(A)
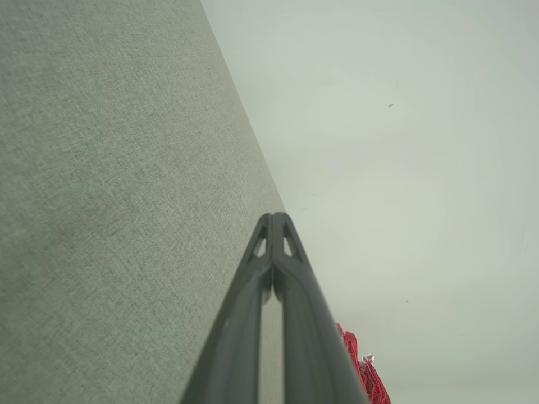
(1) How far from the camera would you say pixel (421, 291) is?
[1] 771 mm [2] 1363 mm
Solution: 1
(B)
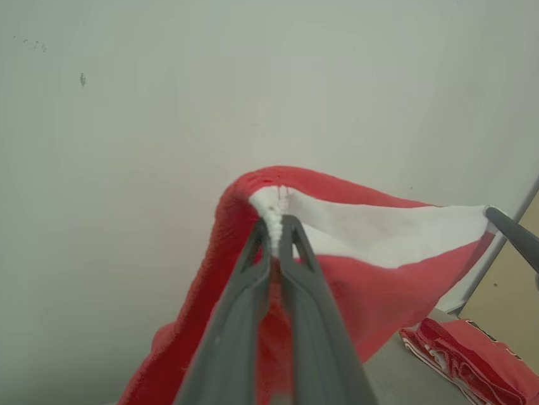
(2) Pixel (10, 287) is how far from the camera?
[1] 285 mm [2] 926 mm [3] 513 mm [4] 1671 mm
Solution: 1
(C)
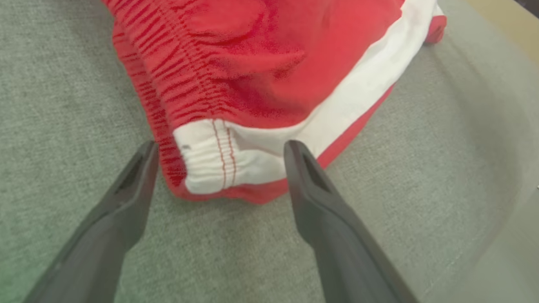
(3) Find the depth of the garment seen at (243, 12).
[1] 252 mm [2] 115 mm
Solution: 2
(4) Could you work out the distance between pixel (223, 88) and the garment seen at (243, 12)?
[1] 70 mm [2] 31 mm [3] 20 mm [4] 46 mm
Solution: 2
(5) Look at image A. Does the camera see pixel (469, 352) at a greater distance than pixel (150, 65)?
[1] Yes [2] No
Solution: 1
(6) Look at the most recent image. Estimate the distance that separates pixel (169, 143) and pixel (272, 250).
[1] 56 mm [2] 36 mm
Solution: 1
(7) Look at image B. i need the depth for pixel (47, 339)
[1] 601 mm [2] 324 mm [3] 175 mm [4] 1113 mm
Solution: 2
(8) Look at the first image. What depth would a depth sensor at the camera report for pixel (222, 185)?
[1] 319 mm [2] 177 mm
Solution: 1
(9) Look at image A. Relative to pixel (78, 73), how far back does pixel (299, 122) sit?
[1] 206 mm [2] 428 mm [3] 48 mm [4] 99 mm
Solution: 2
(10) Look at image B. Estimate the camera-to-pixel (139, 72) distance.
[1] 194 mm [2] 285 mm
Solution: 2
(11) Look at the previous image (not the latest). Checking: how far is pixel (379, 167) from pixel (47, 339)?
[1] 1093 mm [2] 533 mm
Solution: 2
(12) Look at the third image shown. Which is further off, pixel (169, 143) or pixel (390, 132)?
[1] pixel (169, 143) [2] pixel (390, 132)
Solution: 2
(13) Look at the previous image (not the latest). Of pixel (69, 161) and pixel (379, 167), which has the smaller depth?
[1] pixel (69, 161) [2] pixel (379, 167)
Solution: 1
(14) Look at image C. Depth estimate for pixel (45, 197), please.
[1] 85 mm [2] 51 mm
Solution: 1
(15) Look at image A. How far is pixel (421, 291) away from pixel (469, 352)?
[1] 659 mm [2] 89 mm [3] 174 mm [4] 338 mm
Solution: 4
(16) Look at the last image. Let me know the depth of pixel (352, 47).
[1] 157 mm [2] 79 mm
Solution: 1
